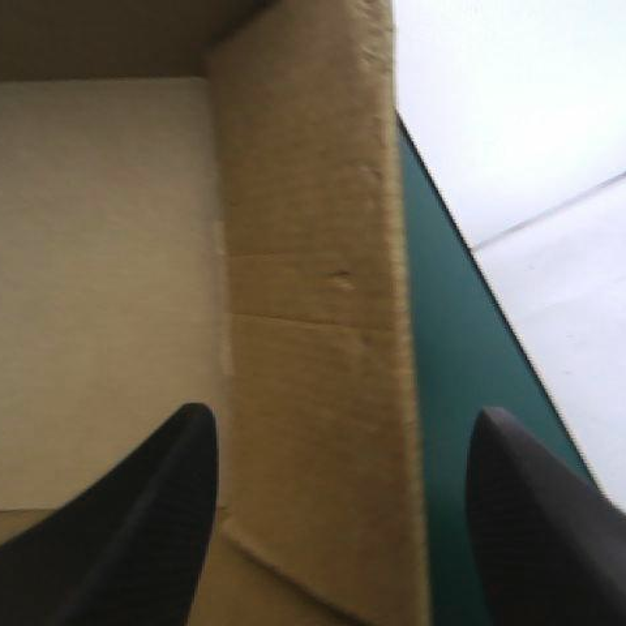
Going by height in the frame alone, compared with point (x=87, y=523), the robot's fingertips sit higher.
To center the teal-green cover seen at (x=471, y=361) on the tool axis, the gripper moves 2.3 inches right and 2.3 inches down.
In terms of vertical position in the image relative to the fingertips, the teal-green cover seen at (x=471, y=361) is further up.
